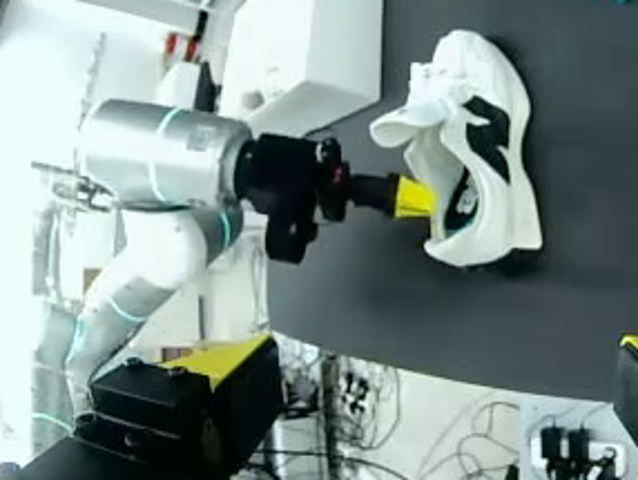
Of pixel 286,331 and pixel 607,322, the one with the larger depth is pixel 286,331.
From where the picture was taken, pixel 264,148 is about 44.5 cm away.
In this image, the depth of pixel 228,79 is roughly 98.2 cm.
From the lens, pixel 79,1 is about 439.4 cm away.
